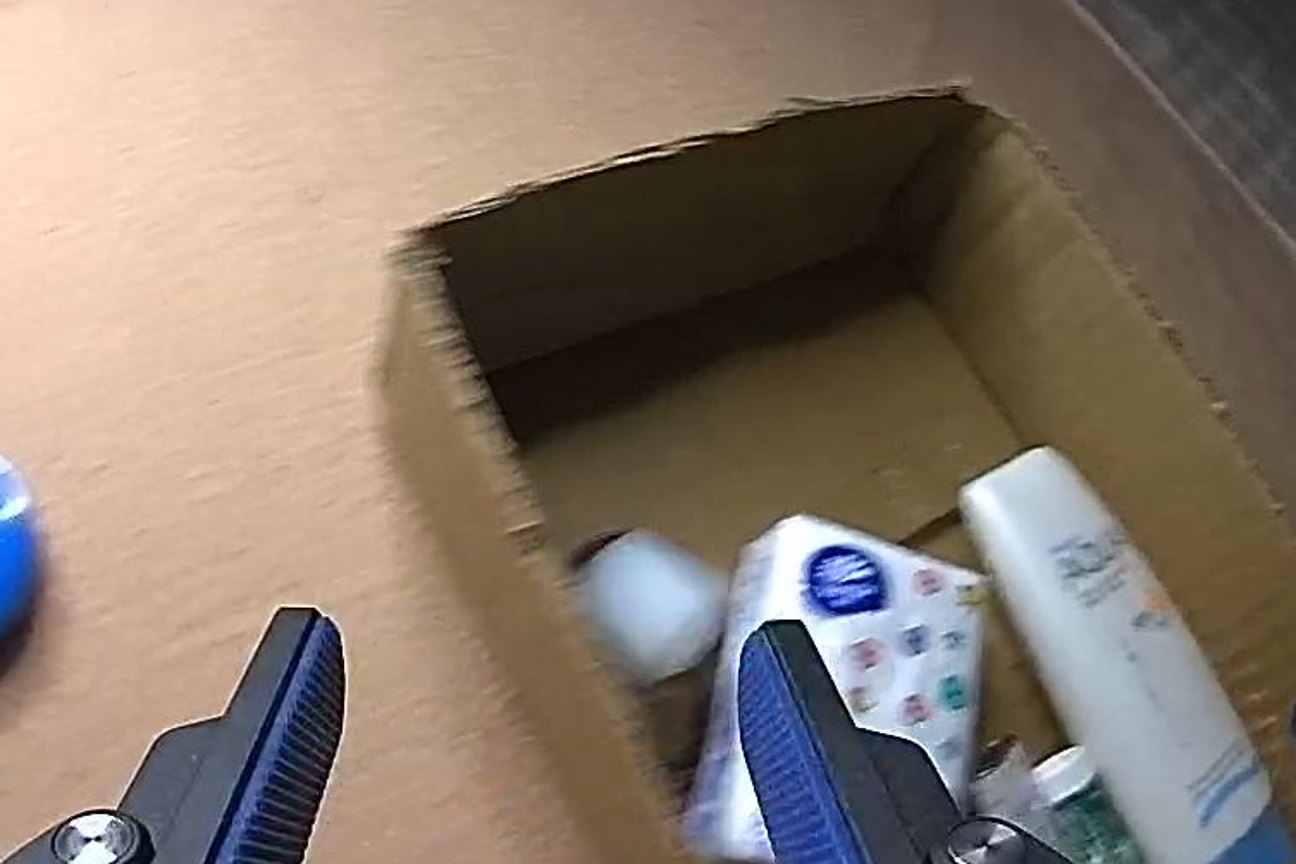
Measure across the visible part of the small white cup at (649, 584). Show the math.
Real size ~ 3.1 cm
Endpoints: (628, 531), (685, 673)
Apparent size = sqrt((685 - 628)**2 + (673 - 531)**2) = 153 px
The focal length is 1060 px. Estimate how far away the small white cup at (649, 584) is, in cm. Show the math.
Distance from the camera = focal length * real size / apparent size = 1060 * 3.1 / 153 = 21.5 cm
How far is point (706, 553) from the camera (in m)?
0.233
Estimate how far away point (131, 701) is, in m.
0.195
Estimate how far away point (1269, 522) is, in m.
0.208
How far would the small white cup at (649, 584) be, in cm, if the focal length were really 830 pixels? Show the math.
Distance from the camera = focal length * real size / apparent size = 830 * 3.1 / 153 = 16.8 cm
